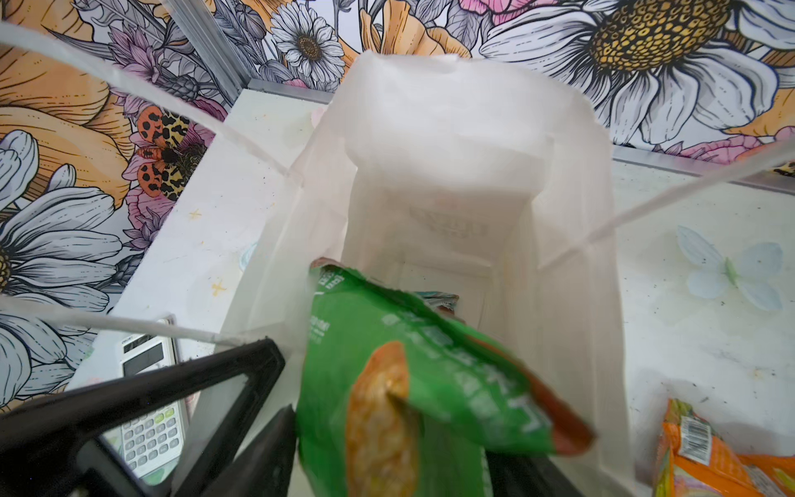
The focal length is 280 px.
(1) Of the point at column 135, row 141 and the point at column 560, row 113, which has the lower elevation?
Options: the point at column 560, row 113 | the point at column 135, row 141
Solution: the point at column 135, row 141
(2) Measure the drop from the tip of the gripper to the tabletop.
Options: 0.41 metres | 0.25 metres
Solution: 0.25 metres
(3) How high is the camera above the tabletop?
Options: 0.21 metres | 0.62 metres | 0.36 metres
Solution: 0.36 metres
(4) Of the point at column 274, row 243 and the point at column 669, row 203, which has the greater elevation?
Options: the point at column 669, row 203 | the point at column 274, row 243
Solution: the point at column 274, row 243
